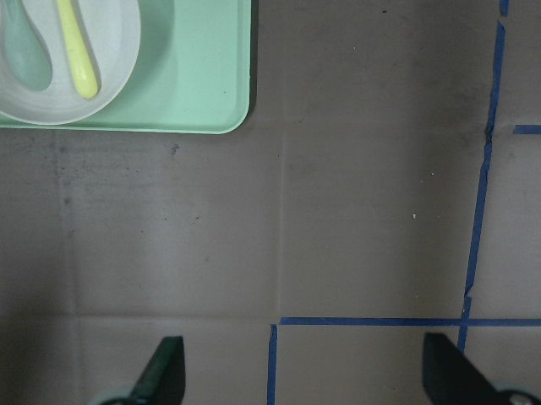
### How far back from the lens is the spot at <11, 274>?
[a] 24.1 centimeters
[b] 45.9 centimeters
[b]

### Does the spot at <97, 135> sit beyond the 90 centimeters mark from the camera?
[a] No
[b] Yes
[a]

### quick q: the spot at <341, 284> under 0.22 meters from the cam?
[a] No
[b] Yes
[a]

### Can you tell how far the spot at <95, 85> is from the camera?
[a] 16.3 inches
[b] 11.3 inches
[a]

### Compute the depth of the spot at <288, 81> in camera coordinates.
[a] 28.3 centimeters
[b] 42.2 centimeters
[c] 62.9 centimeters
[b]

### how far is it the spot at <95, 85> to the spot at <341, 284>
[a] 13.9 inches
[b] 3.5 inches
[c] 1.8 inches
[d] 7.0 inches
[a]

